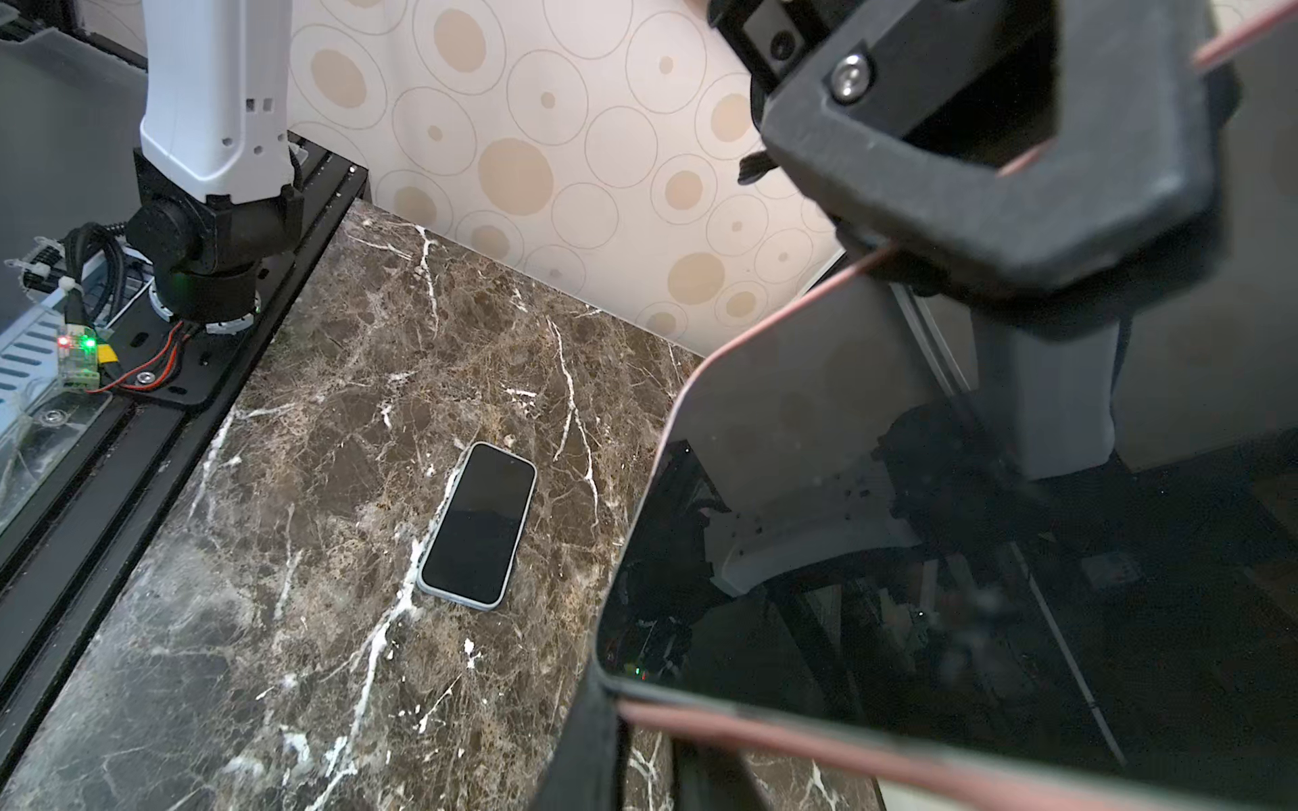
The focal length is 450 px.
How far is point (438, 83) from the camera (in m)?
0.570
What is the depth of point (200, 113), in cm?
26.4
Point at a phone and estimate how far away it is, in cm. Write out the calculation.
Pixel: (466, 567)
Edge pixels: (454, 602), (505, 450)
Apparent size = √((505 − 454)² + (602 − 450)²) = 160 px
Physical size ≈ 14.8 cm
Distance = focal length × physical size ÷ apparent size = 450 × 14.8 ÷ 160 = 41.6 cm
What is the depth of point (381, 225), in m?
0.588
